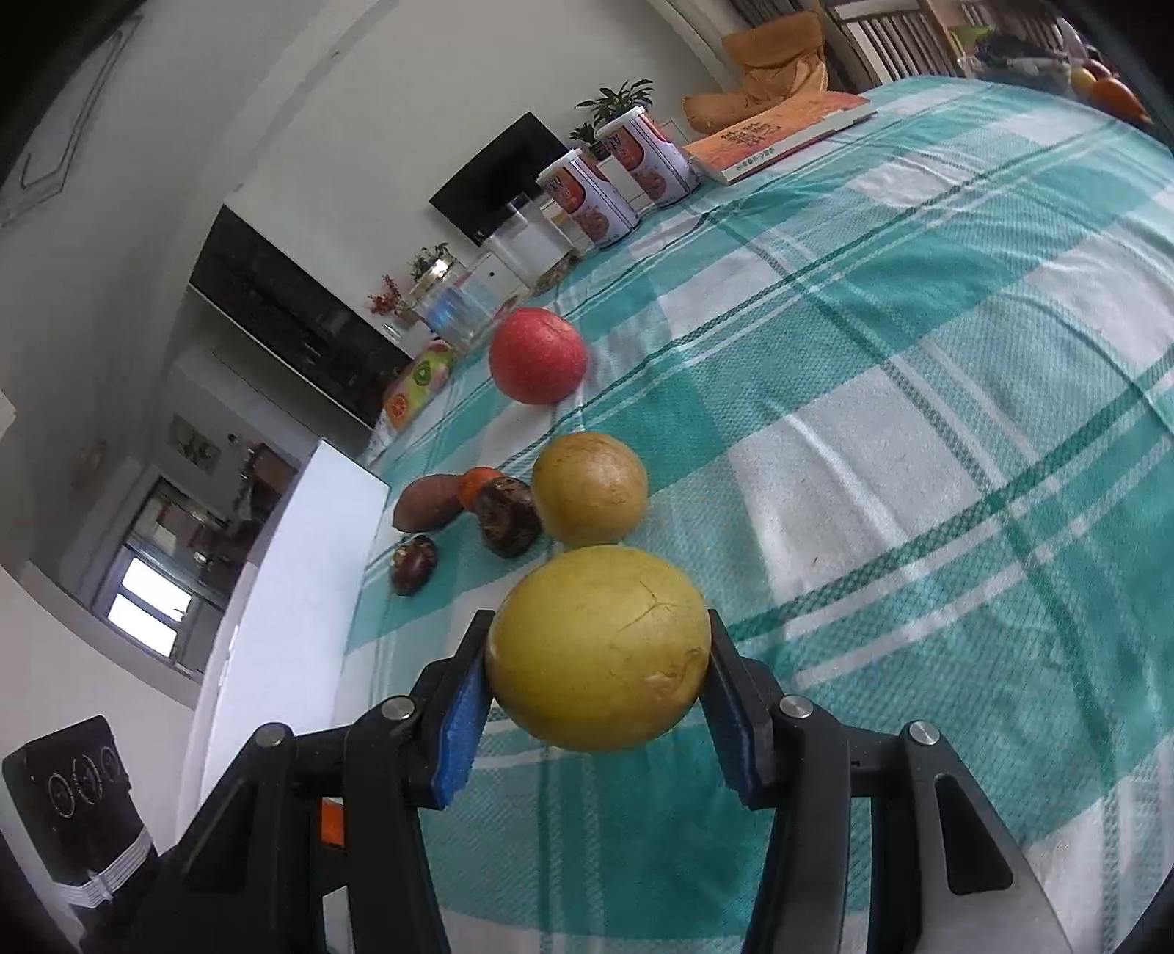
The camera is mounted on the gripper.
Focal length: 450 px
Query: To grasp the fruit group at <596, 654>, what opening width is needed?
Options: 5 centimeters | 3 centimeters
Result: 5 centimeters
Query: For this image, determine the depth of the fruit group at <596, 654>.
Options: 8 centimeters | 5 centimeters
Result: 8 centimeters
